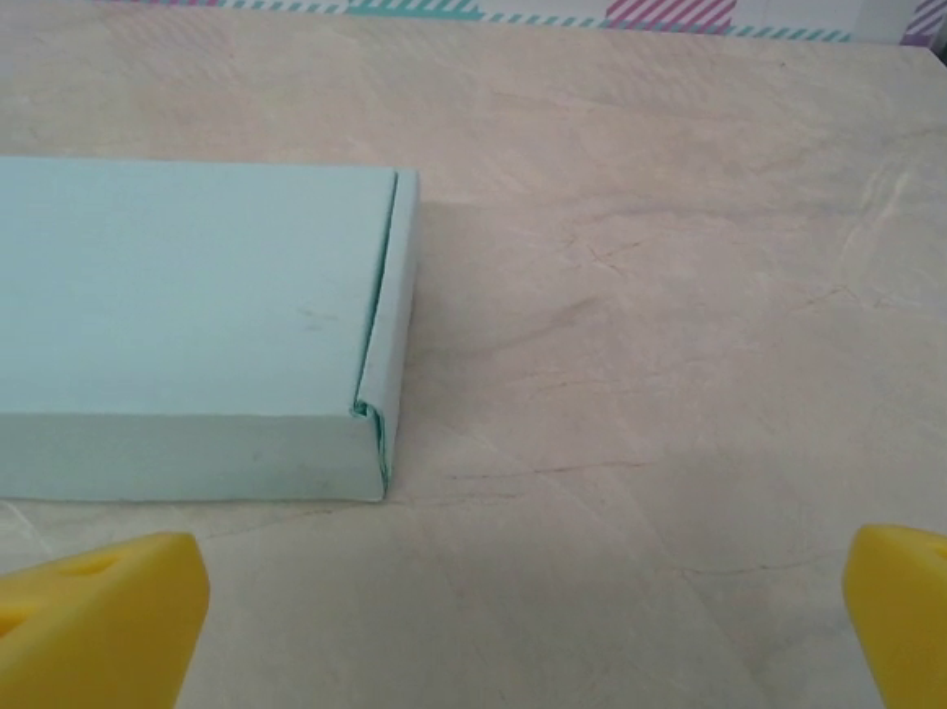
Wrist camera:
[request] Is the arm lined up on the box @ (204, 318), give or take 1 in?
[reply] No.
